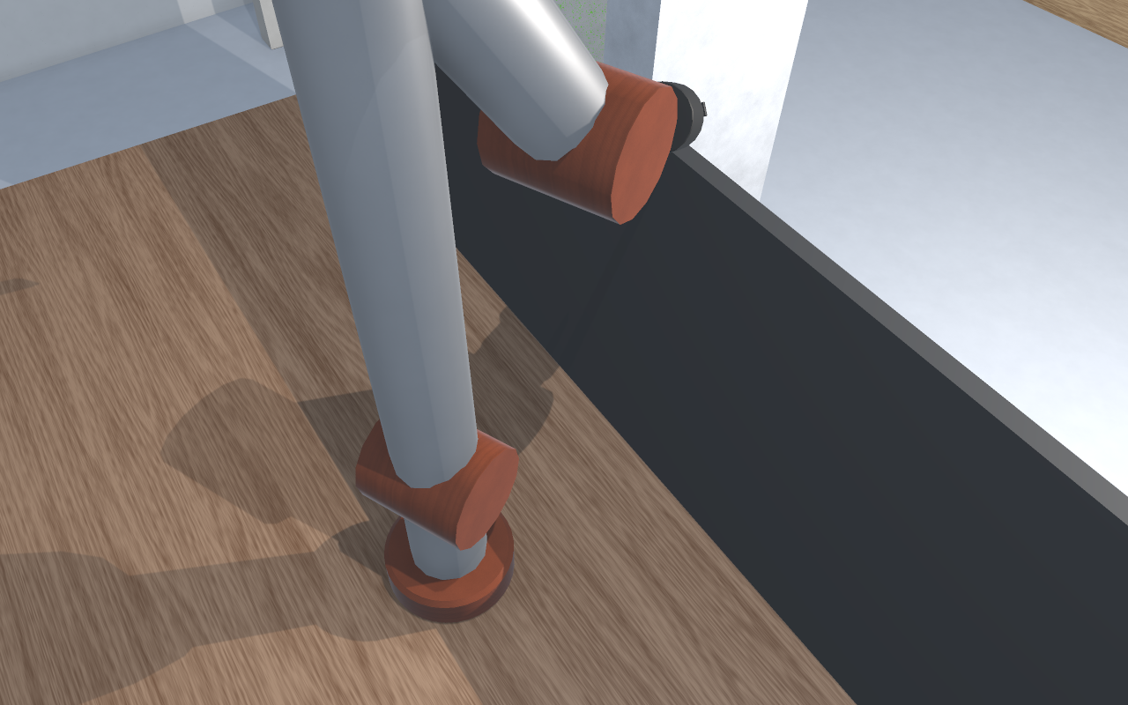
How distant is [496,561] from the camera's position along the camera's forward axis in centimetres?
73.5

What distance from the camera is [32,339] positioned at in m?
0.93

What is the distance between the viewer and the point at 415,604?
2.359 ft

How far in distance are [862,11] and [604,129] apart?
3009mm

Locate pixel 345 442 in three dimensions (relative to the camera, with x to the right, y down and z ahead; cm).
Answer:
(-20.7, 8.6, 85.1)

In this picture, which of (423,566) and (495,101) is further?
(423,566)

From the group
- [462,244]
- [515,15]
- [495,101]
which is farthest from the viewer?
[462,244]

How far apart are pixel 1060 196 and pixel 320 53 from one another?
2.58 m

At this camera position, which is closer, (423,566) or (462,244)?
(423,566)

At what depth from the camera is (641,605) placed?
2.463 ft

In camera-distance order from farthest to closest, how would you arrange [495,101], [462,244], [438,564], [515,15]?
1. [462,244]
2. [438,564]
3. [495,101]
4. [515,15]

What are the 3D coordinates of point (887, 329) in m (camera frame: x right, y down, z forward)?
(0.250, -0.018, 0.694)

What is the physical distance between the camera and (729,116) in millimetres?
1451

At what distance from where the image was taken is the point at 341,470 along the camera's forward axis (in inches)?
32.71

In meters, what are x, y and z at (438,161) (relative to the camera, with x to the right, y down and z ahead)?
(-0.060, -0.091, 0.430)

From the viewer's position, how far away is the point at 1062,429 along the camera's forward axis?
194.0 cm

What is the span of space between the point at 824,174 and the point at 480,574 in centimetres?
205.6

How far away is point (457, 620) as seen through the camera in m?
0.73

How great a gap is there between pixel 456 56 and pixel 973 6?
3297 mm

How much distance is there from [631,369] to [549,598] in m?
0.40

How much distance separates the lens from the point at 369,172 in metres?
0.41

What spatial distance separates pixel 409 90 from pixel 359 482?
1.128ft
